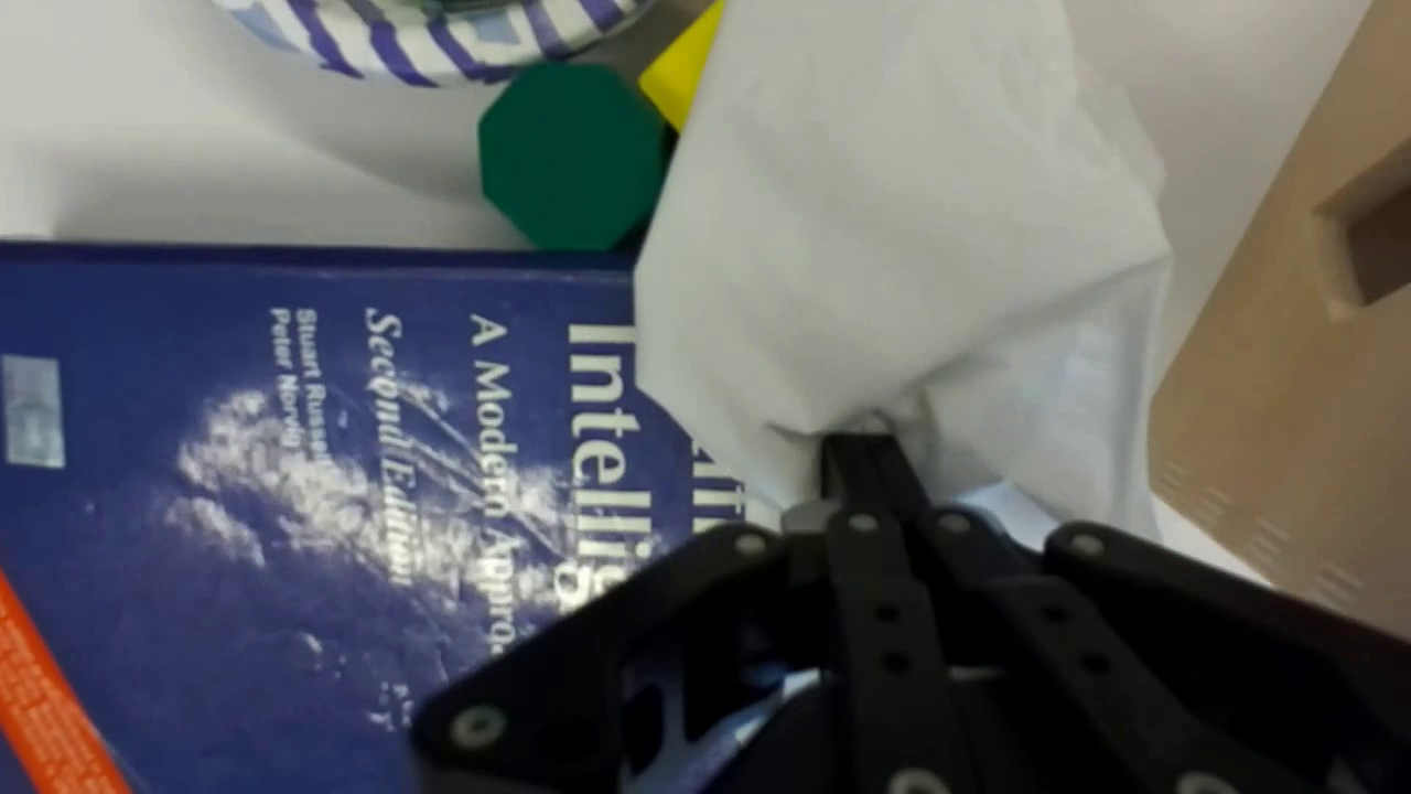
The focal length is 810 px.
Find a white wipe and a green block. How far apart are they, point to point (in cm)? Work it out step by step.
White wipe: pixel (883, 242), depth ≈ 14.8 cm
Green block: pixel (574, 154), depth ≈ 16.3 cm
Offset in the image plane ≈ 6.3 cm
Depth offset = 16.3 − 14.8 = 1.5 cm
Total distance = √(offset in the image plane² + depth offset²) = √(6.3² + 1.5²) = 6.5 cm
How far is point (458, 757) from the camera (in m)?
0.081
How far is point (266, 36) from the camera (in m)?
0.172
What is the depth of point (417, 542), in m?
0.187
